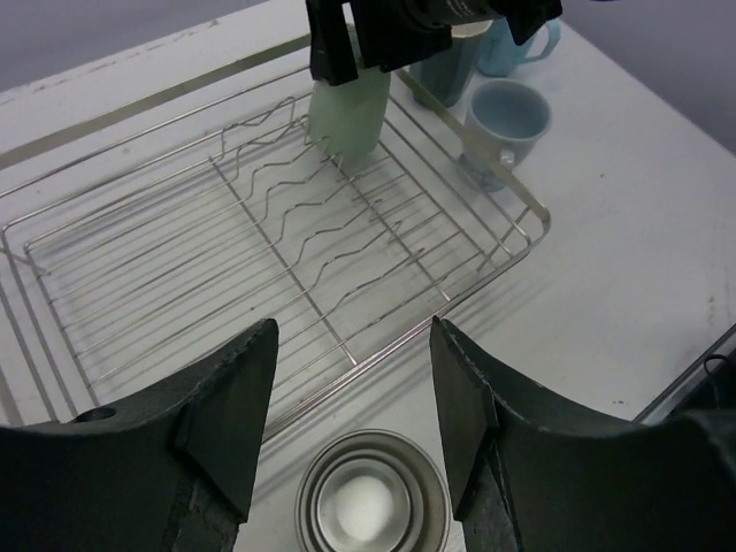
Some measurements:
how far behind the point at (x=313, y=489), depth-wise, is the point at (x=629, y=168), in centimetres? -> 26.3 cm
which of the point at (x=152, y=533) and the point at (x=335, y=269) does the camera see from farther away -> the point at (x=335, y=269)
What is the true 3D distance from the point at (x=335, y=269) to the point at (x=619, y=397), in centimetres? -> 29.9 cm
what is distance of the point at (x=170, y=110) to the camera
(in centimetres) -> 53.5 cm
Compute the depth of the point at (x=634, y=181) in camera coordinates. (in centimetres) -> 54.2 cm
